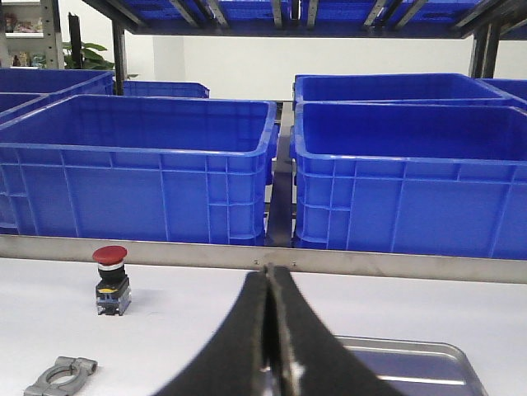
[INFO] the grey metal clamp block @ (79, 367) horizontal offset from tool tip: left 0.18m
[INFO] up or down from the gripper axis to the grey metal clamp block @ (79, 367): down
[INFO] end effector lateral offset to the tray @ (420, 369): right 0.15m
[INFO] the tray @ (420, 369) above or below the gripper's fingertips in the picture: below
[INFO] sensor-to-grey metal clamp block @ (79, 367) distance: 0.39m
